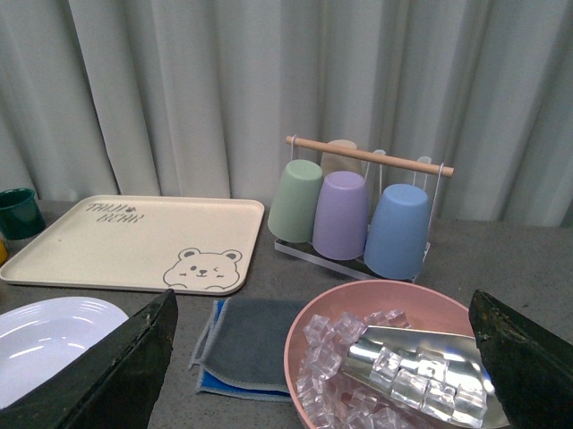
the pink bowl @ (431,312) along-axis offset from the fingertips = 0.199m
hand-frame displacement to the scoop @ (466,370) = right 0.141m / down 0.186m / forward 0.115m
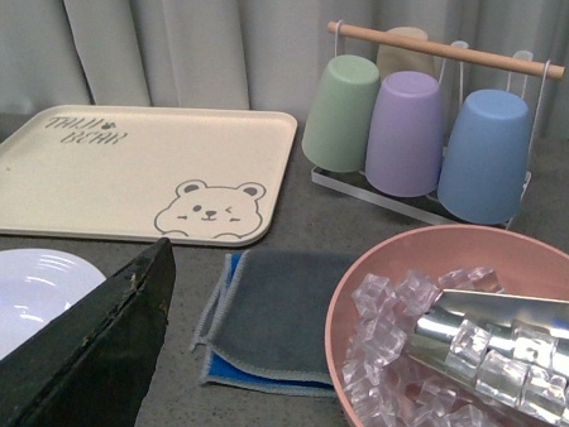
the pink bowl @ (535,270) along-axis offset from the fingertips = 0.199m
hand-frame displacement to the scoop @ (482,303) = right 0.092m / down 0.190m / forward 0.157m
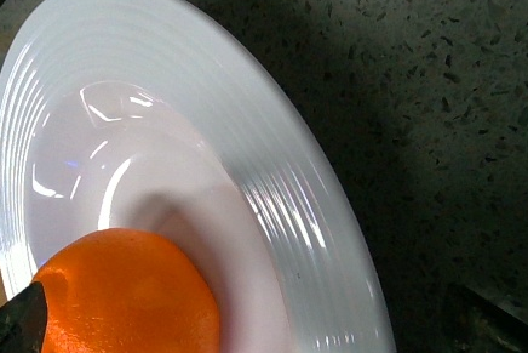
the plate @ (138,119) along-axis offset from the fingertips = 0.089m
